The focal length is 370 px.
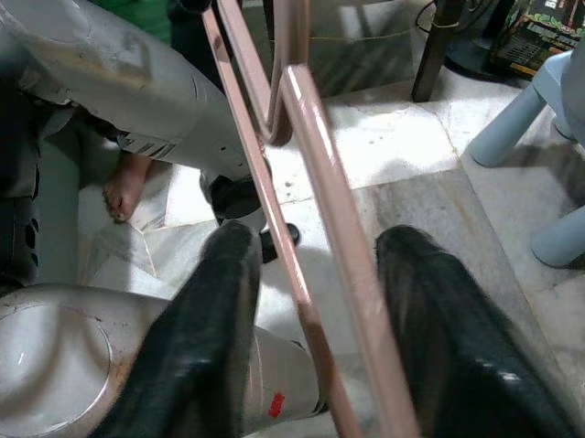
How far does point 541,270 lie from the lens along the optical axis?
76.5 cm

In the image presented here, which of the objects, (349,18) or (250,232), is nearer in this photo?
(250,232)

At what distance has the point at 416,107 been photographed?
91.6 centimetres

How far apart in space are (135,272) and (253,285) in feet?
2.682

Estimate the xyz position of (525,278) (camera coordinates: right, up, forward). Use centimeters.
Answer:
(47.8, -12.2, 76.1)

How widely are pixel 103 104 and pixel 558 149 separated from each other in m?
0.968

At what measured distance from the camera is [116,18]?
0.244 m

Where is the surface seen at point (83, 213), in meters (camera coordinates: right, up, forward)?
(-0.510, 0.014, 0.899)

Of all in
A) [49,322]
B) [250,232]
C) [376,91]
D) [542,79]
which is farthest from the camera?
[376,91]

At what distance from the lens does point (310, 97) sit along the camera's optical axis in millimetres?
79

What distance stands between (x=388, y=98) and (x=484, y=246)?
0.425m

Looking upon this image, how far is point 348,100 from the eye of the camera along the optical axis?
3.086 ft

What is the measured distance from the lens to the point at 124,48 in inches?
9.42

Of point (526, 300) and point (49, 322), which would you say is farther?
point (526, 300)

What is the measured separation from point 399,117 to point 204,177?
2.013 feet

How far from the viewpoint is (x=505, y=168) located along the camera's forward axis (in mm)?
846

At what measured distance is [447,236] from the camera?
799 millimetres

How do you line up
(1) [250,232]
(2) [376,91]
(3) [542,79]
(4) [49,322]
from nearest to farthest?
(1) [250,232] < (4) [49,322] < (3) [542,79] < (2) [376,91]

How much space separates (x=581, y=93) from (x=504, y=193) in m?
0.274

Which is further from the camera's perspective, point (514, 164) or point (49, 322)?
point (514, 164)

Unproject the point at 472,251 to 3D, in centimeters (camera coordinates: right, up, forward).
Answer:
(38.2, -7.0, 78.5)

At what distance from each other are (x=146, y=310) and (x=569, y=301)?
831 millimetres

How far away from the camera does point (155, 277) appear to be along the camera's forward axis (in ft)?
2.671
